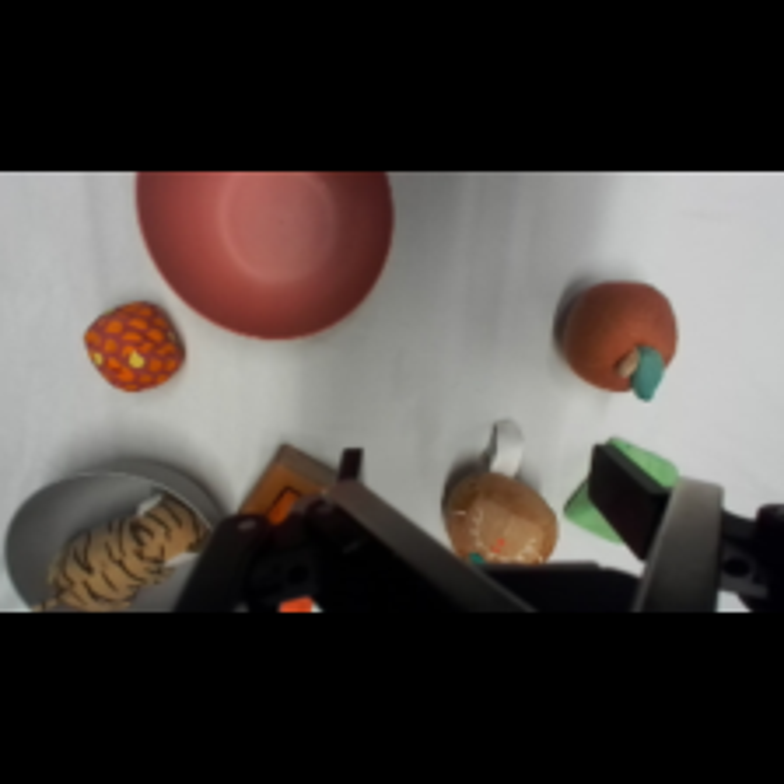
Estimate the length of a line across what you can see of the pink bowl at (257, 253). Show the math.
Actual size ≈ 16.4 cm
Edges: (152, 255), (386, 255)
Size in the image = 386 − 152 = 234 px
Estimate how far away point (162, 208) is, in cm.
29.7
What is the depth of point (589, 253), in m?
0.375
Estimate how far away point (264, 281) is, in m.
0.356
